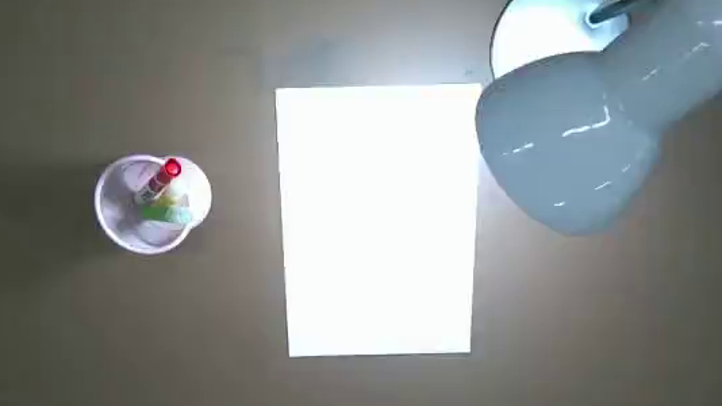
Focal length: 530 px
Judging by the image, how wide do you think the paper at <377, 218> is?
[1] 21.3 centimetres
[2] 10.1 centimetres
1
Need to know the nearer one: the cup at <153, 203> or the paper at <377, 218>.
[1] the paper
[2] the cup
2
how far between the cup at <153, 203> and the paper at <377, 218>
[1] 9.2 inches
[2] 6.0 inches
1
